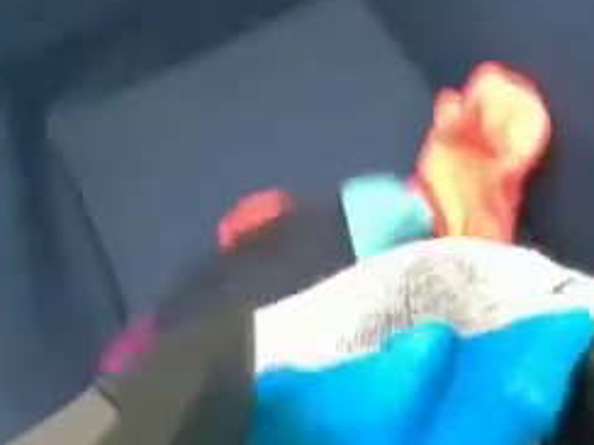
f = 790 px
**Question:** In terms of distance from the camera, does the surface at (534,246) exceed the blue sock seen at (393,419)?
**Answer:** yes

**Question:** What's the camera's distance to the surface at (205,361)? (Unit: cm) Round it. Just the number.
**Answer:** 8

**Question:** how far behind the surface at (344,438), depth-wise, is the surface at (210,151)? (Unit: cm) Round it. Just the number.
**Answer:** 33

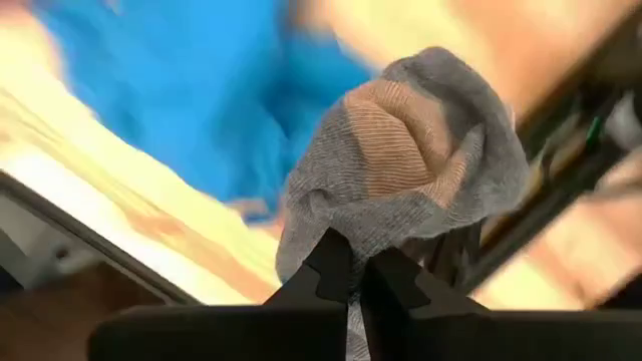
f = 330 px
**Question:** In terms of distance from the camera, does the surface at (363,20) exceed the grey sock seen at (406,160)?
**Answer:** yes

**Question:** What's the camera's distance to the surface at (27,41)? (Unit: cm) Round it. Just the number.
**Answer:** 24

**Question:** how far behind the surface at (407,292), depth-wise, is the surface at (344,200)? (Unit: cm) Round it. Just the number.
**Answer:** 3

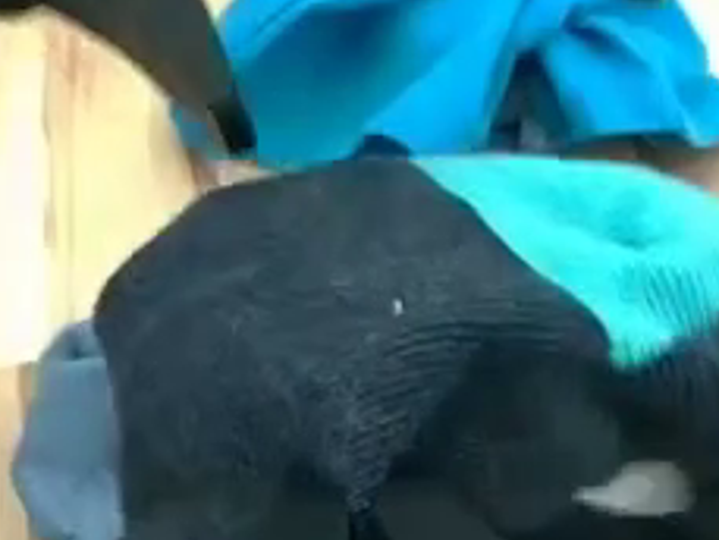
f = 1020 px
**Question:** In terms of distance from the camera, does the surface at (447,447) exceed the surface at (76,350)?
**Answer:** no

**Question:** What's the camera's distance to the surface at (538,312)? (Unit: cm) Round it. Just the number.
**Answer:** 12

